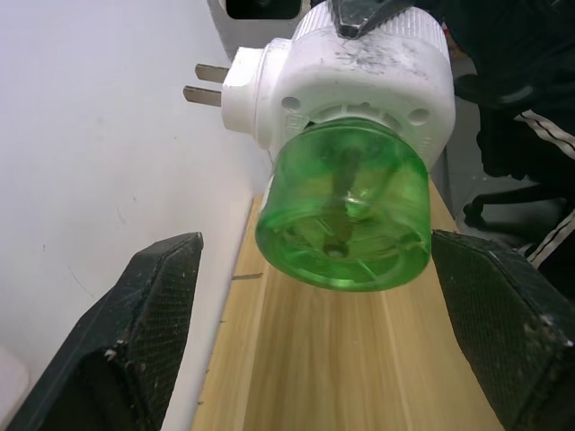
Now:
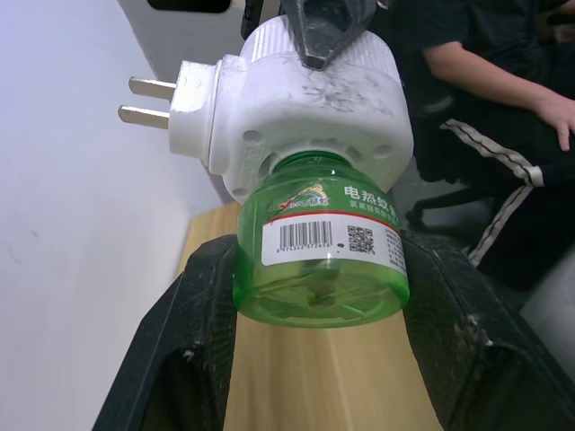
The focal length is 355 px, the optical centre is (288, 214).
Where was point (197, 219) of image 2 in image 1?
[258, 198]
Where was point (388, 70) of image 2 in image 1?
moved
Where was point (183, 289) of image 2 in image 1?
on the gripper
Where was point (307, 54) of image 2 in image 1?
moved
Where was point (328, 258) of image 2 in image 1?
moved
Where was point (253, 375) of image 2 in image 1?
[313, 344]
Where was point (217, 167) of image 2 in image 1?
moved
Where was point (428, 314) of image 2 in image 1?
on the gripper
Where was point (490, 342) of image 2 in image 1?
on the gripper
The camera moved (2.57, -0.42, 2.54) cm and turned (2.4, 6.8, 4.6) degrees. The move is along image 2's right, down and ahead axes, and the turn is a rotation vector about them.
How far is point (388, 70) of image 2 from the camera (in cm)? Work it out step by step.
In image 1: it moved, so can't triangulate
Depth ≈ 9.7 cm
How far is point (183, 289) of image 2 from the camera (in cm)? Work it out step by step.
In image 1: it moves with the camera, so can't triangulate
Depth ≈ 6.9 cm
